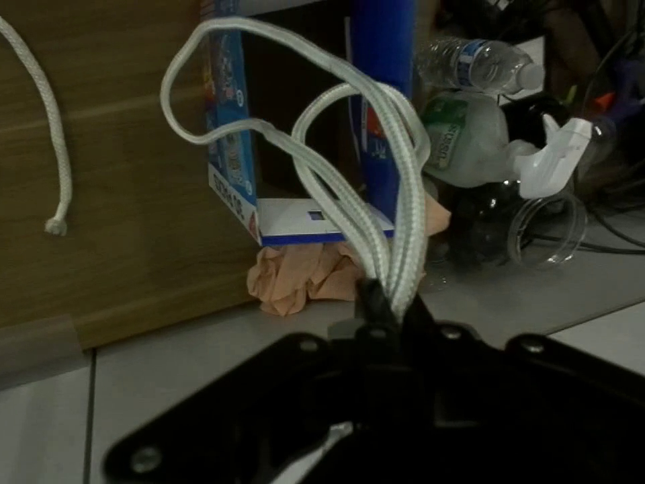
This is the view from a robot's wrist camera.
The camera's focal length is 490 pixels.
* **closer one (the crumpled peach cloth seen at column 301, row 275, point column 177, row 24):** Point column 177, row 24
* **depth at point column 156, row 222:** 26 inches
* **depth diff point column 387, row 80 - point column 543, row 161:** -3 inches
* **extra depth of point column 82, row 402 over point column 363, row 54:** 6 inches
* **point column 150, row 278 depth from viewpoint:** 27 inches
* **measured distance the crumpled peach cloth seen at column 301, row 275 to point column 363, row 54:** 14 inches
